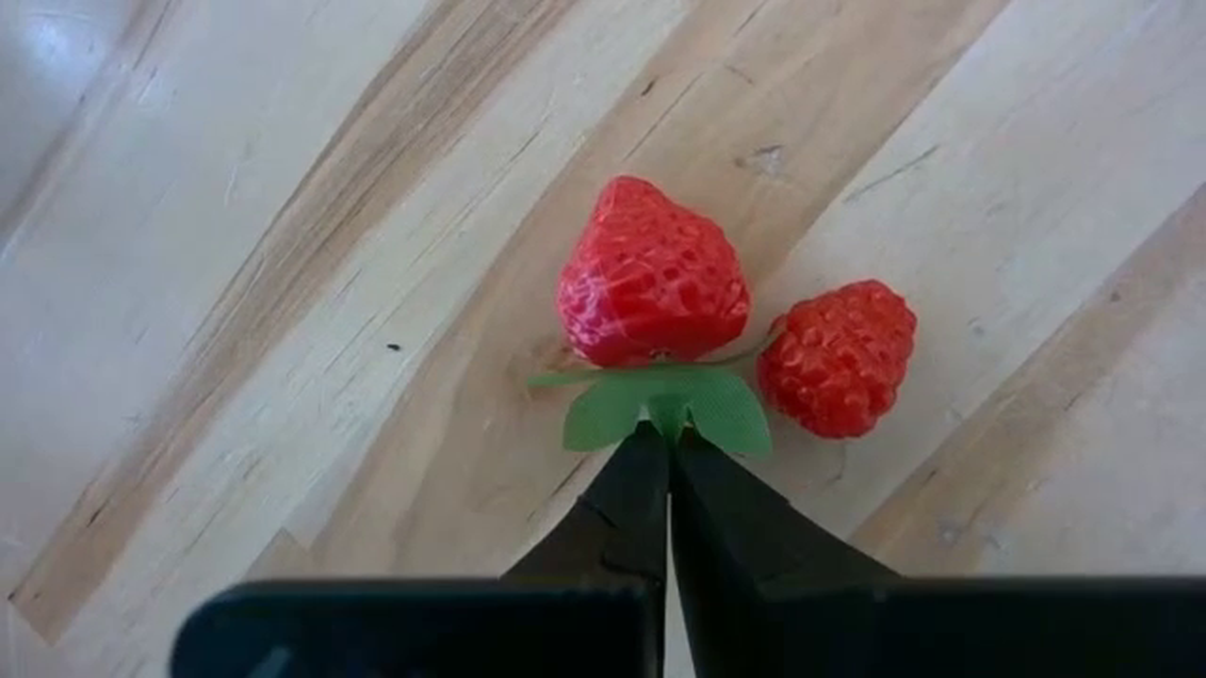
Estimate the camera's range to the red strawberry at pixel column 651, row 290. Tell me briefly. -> About 9.2 cm.
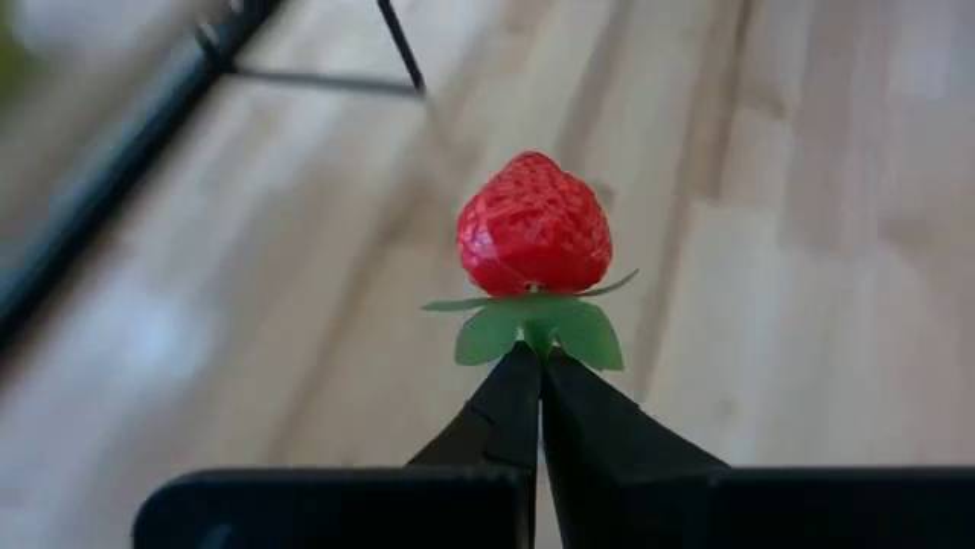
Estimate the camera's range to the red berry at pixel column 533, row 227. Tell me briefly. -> About 9.3 cm.
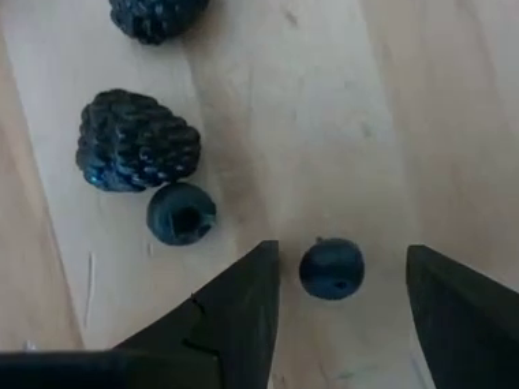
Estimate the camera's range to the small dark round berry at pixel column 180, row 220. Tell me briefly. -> About 10.2 cm.
